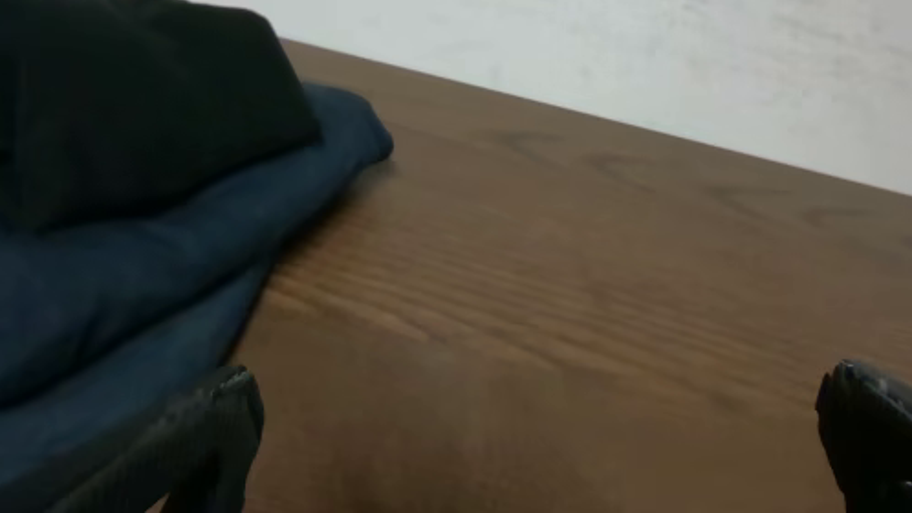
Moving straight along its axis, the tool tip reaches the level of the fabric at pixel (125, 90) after 17.9 centimeters.
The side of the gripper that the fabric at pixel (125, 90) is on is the left.
